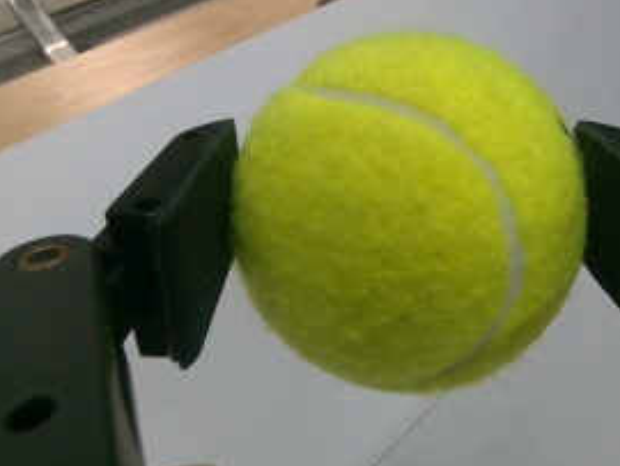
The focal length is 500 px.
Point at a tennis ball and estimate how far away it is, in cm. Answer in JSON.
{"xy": [409, 191], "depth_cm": 7.8}
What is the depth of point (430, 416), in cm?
22.7
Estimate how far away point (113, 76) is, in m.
0.404
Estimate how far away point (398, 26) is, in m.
0.423
